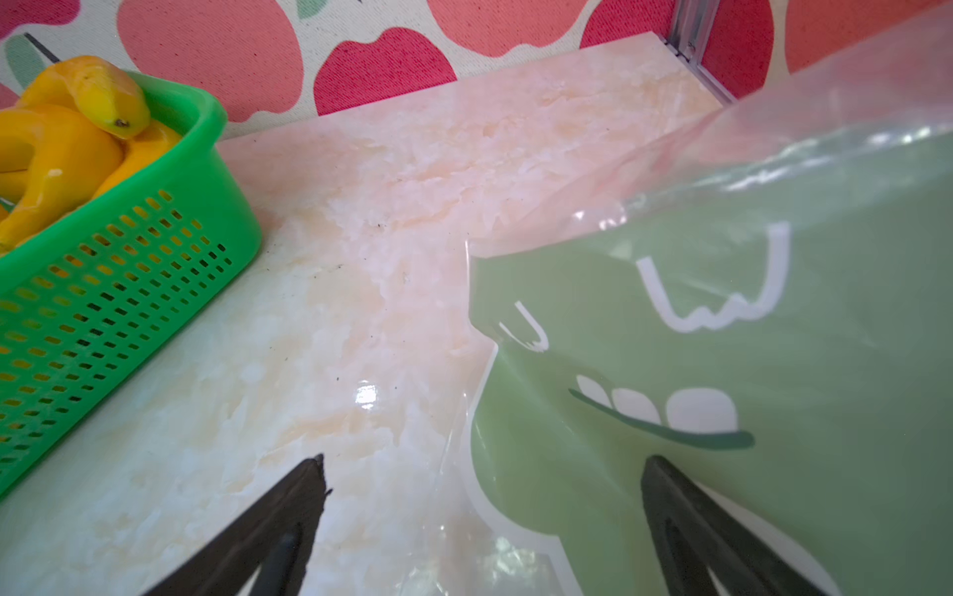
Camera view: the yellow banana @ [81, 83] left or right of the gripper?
left
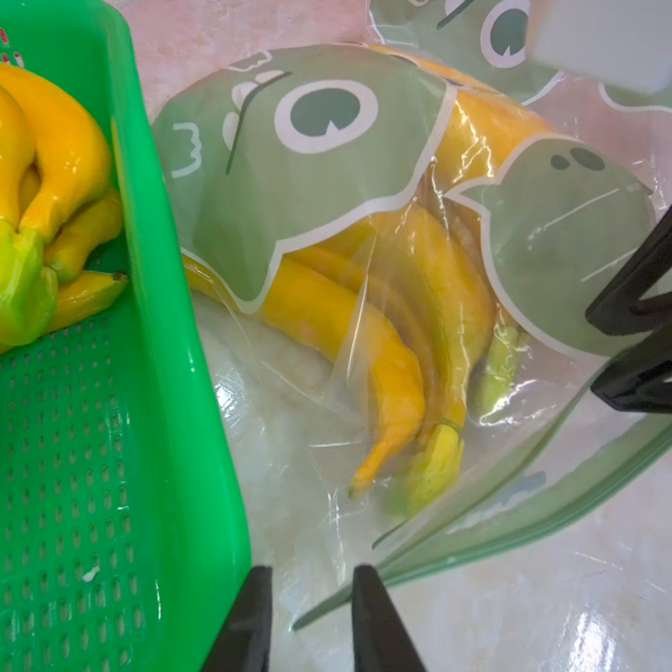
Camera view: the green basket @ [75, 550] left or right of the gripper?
left
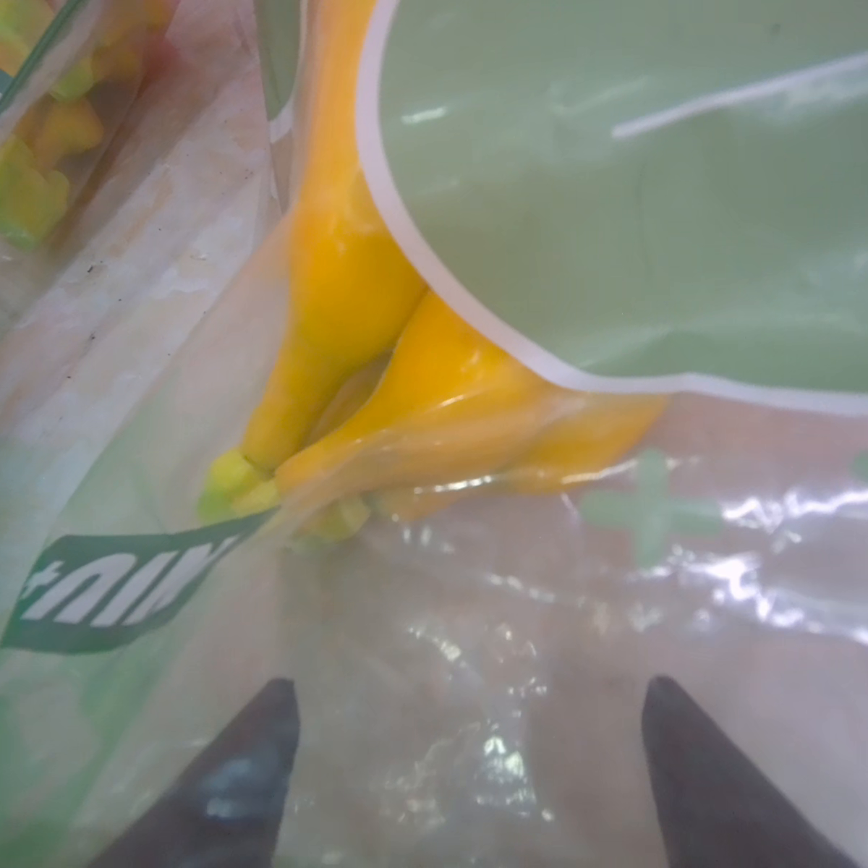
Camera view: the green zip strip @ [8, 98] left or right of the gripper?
left
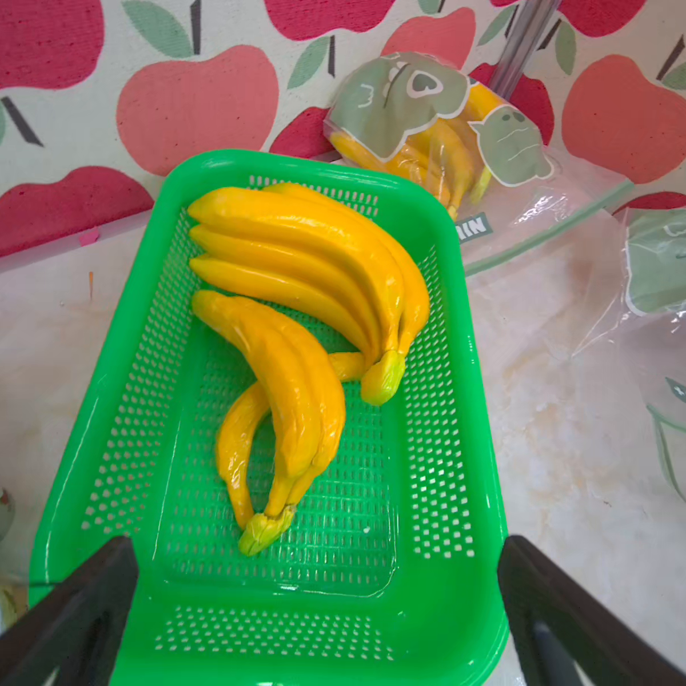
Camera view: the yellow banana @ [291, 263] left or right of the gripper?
left
